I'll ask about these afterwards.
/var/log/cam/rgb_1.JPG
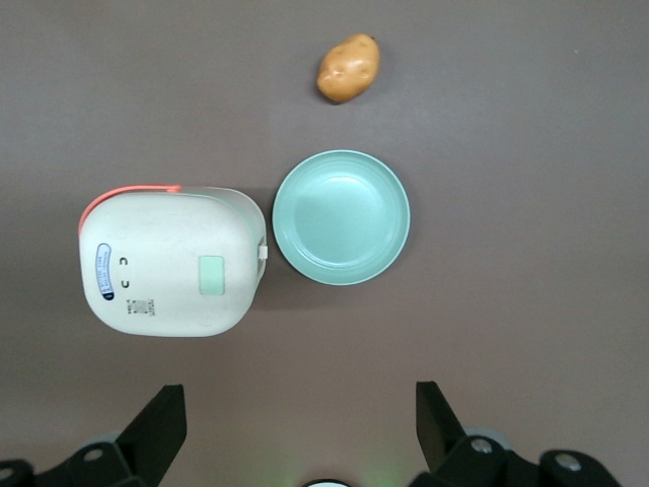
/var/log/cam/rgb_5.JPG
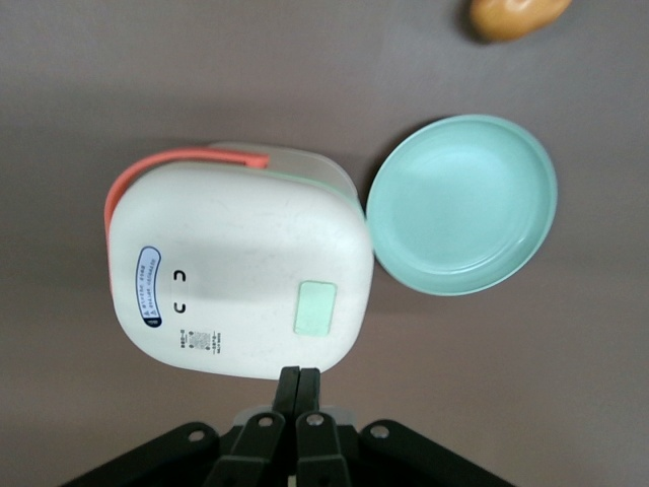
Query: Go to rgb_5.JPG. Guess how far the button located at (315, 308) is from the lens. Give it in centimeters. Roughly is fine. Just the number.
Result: 27
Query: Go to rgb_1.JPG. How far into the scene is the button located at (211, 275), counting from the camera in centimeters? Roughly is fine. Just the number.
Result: 42
